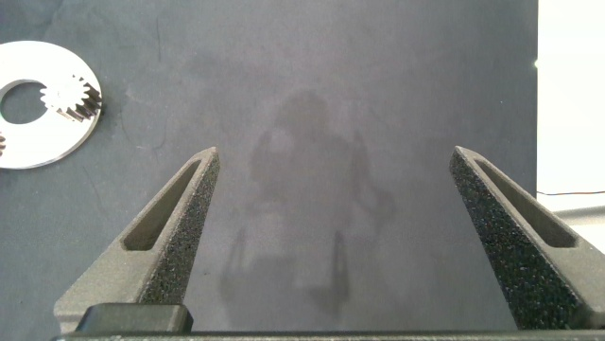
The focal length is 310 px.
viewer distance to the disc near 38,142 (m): 0.30
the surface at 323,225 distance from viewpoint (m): 0.33
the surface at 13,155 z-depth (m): 0.30
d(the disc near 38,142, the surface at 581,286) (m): 0.41
